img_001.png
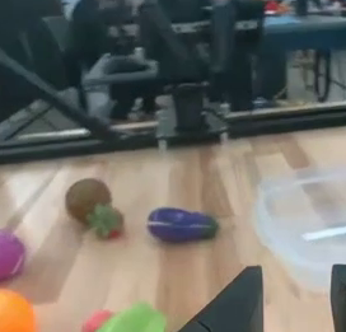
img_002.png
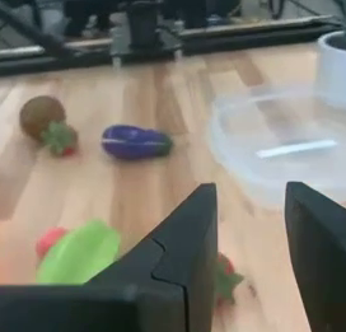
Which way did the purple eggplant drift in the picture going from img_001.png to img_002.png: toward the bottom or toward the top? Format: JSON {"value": "toward the top"}
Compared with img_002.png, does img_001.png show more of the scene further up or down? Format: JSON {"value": "up"}
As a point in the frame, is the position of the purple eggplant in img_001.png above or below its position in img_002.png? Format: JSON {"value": "below"}
